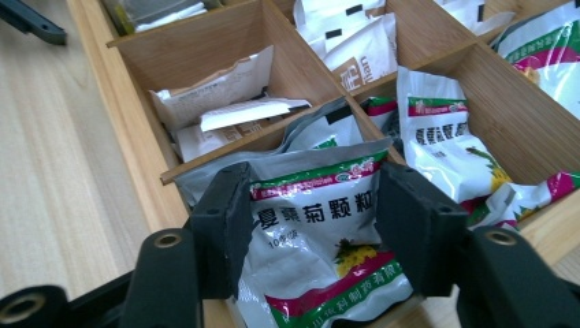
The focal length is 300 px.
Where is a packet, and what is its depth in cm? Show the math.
Pixel: (447, 153)
Endpoints: (403, 67), (473, 198)
Span in the image = √((473 − 403)² + (198 − 67)²) = 149 px
Actual span ≈ 5.5 cm
Depth = focal length × actual span / span in the image = 300 × 5.5 / 149 = 11.1 cm
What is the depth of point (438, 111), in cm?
12.9
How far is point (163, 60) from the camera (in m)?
0.14
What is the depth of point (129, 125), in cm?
10.4
